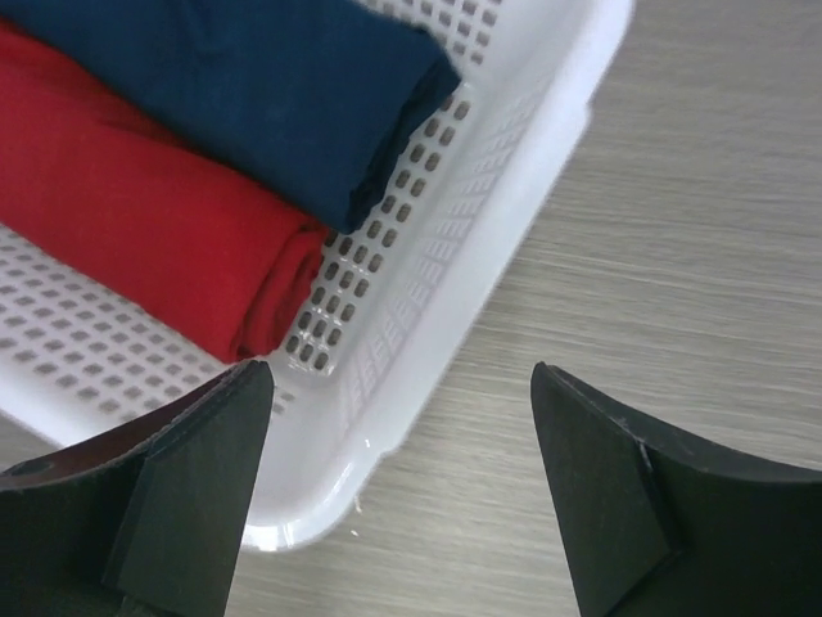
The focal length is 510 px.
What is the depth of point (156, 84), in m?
0.237
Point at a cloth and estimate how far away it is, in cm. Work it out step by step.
Pixel: (100, 187)
Endpoints: (82, 271), (171, 135)
Size in pixels = √((171 - 82)² + (271 - 135)²) = 163 px
Real size ≈ 7.8 cm
Distance = focal length × real size / size in pixels = 510 × 7.8 / 163 = 24.4 cm
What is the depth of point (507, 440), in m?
0.288
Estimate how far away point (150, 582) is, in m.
0.078
